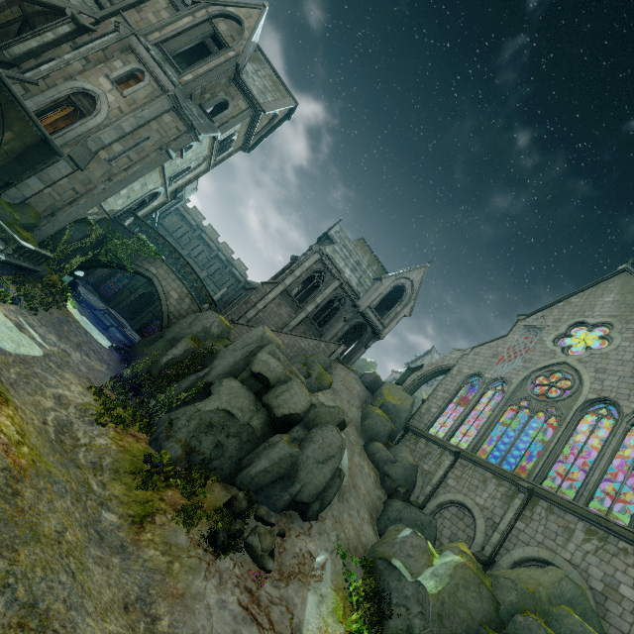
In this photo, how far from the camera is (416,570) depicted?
43.0ft

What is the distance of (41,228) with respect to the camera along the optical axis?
56.7 ft

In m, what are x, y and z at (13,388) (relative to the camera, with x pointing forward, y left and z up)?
(9.48, 9.08, -2.15)

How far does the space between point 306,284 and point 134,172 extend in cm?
2189

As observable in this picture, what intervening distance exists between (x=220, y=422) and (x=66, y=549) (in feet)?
27.7

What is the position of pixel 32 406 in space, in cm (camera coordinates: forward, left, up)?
(982, 882, -278)

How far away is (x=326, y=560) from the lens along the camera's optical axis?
40.4 feet

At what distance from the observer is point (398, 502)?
58.2 feet

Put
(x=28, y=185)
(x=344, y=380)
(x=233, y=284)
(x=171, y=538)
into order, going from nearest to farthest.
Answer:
1. (x=171, y=538)
2. (x=28, y=185)
3. (x=344, y=380)
4. (x=233, y=284)

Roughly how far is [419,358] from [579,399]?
52.4m

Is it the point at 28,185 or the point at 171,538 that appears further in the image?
the point at 28,185

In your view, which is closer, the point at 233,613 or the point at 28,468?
the point at 28,468

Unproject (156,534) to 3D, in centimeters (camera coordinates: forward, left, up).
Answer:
(953, 484, -654)

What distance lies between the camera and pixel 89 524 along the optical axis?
8258 mm

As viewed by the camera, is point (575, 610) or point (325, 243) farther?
point (325, 243)

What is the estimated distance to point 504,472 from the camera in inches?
731

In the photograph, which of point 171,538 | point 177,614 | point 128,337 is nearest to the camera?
point 177,614

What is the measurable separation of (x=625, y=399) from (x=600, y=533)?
26.0 ft

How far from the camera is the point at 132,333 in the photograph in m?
35.0

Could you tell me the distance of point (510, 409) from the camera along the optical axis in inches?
1152

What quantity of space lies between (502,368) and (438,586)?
1807 cm

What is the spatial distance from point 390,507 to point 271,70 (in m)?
33.1

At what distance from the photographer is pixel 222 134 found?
23.0 metres
